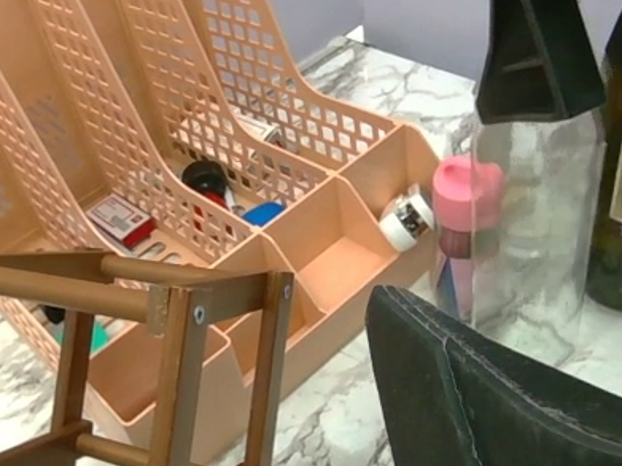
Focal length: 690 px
Input: farther from camera: the spot at pixel (311,201) or the spot at pixel (70,113)? Tell me briefly.
Output: Farther: the spot at pixel (70,113)
Input: farther from camera: the spot at pixel (204,175) or the spot at pixel (516,326)? Tell me briefly.
Output: Farther: the spot at pixel (204,175)
Input: farther from camera: the spot at pixel (32,430) or the spot at pixel (516,395)? Tell me briefly.
Output: Farther: the spot at pixel (32,430)
Input: Please tell me the depth of the spot at pixel (56,357) as seen from the camera. Tell me briefly.
Output: Maybe 0.479 metres.
Input: how far is it the spot at pixel (204,175) to the spot at pixel (516,395)
Tell me briefly.
Output: 0.571 metres or so.
Input: how far between the spot at pixel (70,113) and the spot at pixel (56,357)
Tell me briefly.
Output: About 0.253 metres, straight-line.
